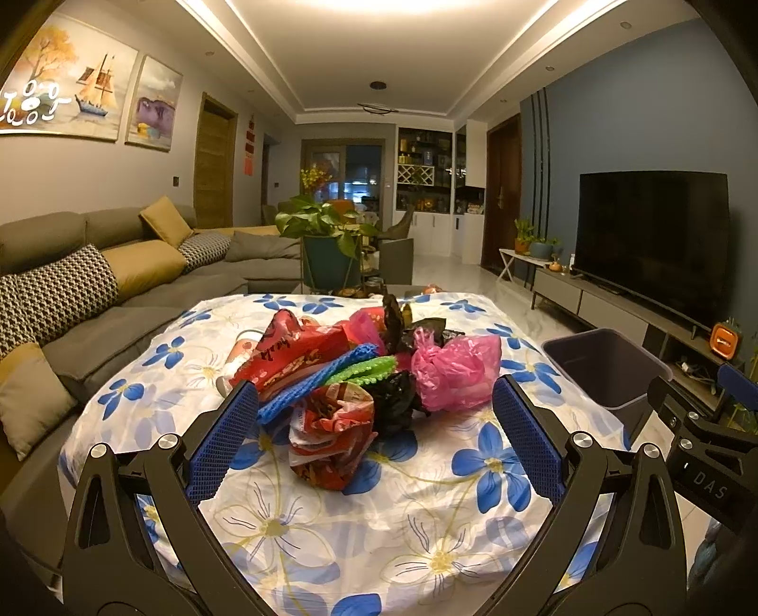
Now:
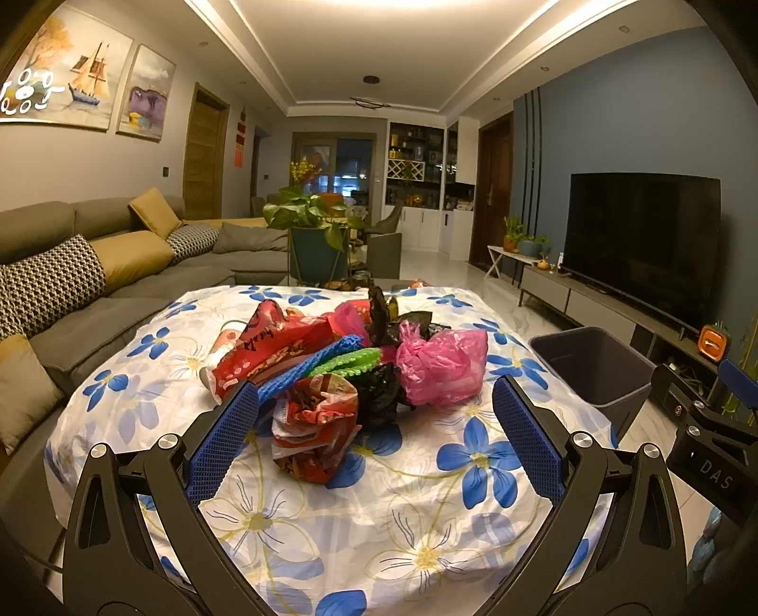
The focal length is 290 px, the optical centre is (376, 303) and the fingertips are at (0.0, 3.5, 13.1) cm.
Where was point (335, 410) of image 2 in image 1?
[351, 418]
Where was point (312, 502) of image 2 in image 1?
[329, 508]
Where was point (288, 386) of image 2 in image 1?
[305, 395]
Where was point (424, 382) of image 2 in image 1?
[439, 388]
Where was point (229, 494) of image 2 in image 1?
[246, 501]
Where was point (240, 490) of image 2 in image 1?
[257, 497]
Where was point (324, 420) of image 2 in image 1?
[341, 428]
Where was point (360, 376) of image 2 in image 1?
[376, 384]
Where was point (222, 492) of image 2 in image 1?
[239, 498]
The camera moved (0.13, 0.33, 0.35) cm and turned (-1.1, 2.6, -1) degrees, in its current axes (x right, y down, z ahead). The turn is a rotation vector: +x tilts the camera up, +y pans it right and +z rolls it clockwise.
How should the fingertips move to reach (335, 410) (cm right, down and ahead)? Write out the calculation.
Match in image 1: (351, 418)
Lens distortion: small
Without the rotation = (351, 418) rotated by (1.1, -2.6, 1) degrees = (336, 412)
Disparity in y = 412 − 410 = 2 px, too small to triangulate
Depth by eye ≈ 21.4 cm
Right of the camera ≈ -3.2 cm
Down from the camera ≈ 8.4 cm
Offset = (right, down, depth) − fingertips = (-3.2, 8.4, 21.4) − (0.0, 3.5, 13.1) = (-3.2, 4.9, 8.3) cm
Is that point where the fingertips would close? no
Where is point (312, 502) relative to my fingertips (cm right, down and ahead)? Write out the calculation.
Match in image 1: (329, 508)
Lens distortion: too large to triangulate
Depth by eye ≈ 19.2 cm
Right of the camera ≈ -5.2 cm
Down from the camera ≈ 16.3 cm
Offset = (right, down, depth) − fingertips = (-5.2, 16.3, 19.2) − (0.0, 3.5, 13.1) = (-5.2, 12.8, 6.1) cm
Is that point where the fingertips would close? no
